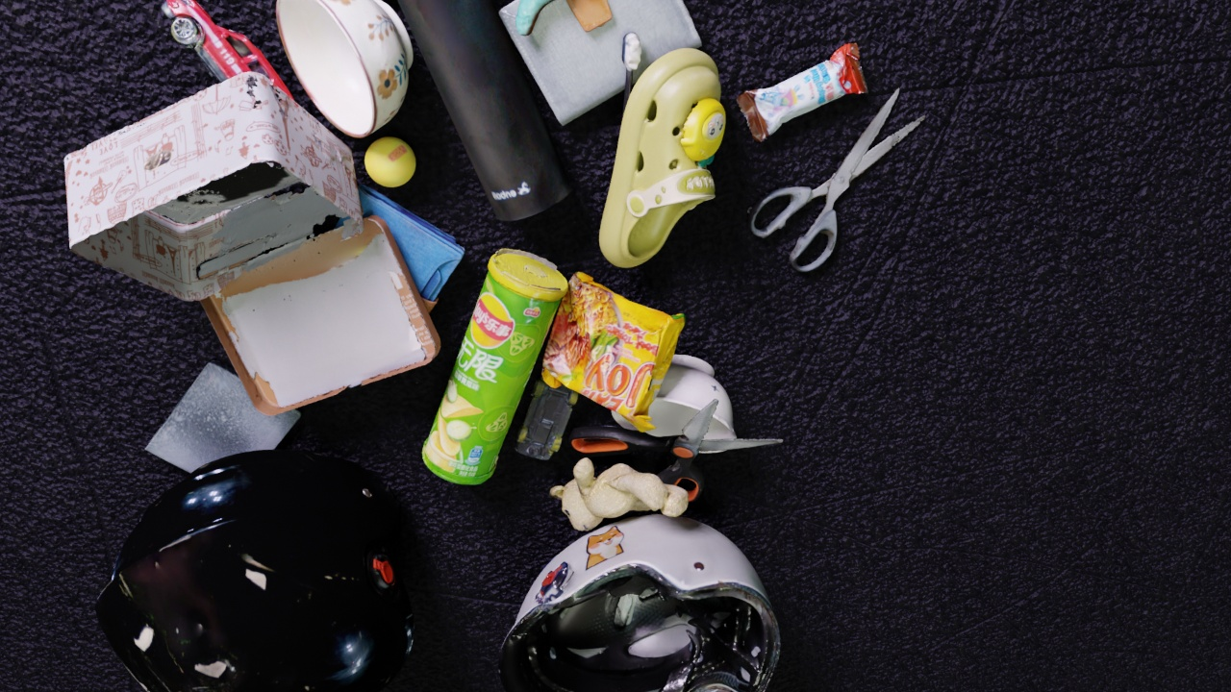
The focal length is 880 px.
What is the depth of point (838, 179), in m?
0.771
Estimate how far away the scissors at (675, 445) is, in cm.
82.6
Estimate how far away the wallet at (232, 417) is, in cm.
83.3
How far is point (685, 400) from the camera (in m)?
0.791
